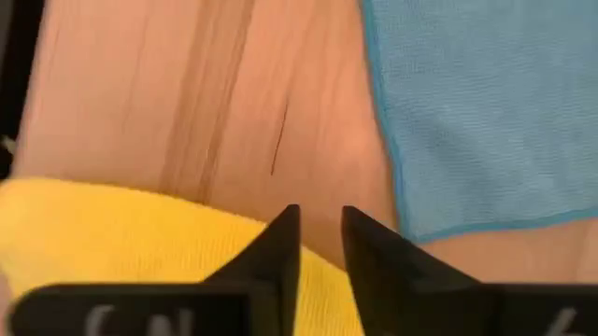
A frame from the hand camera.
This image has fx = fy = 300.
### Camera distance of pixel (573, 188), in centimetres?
Maybe 14.9 centimetres.

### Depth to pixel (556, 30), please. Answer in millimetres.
I'd estimate 145 millimetres.

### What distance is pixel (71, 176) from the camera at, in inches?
I'd estimate 5.7 inches.

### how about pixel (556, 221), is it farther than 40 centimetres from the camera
No

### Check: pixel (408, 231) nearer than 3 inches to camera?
No

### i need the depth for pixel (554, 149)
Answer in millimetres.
Depth: 148 millimetres.

